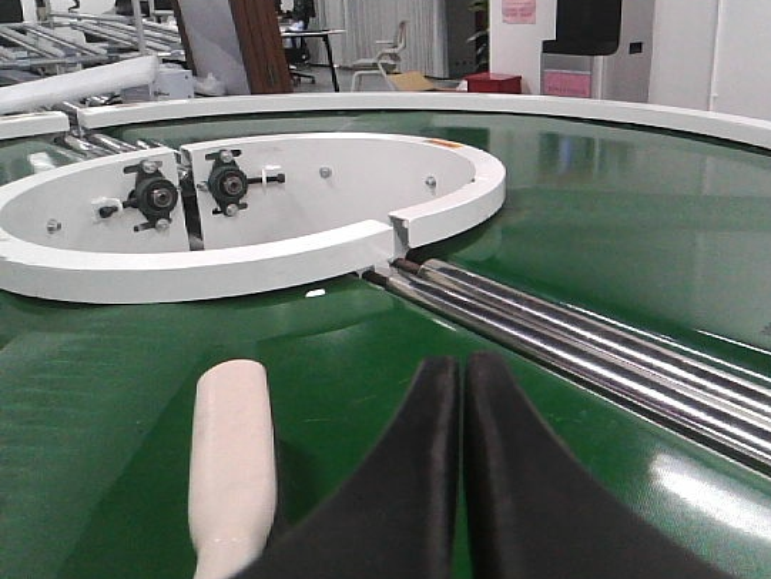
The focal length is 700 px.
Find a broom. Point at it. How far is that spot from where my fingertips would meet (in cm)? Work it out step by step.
Where the fingertips would meet: pixel (457, 402), depth ≈ 12.0 cm
Broom: pixel (231, 467), depth ≈ 32.2 cm
Ahead = object depth − fingertip depth = 32.2 − 12.0 = 20.2 cm
Right of the fingertips ≈ -10.3 cm
Down from the fingertips ≈ 7.9 cm
Total distance = √(ahead² + right² + down²) = √(20.2² + (-10.3)² + 7.9²) = 24.0 cm
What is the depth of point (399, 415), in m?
0.10
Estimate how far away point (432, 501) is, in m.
0.08
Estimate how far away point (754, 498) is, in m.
0.38
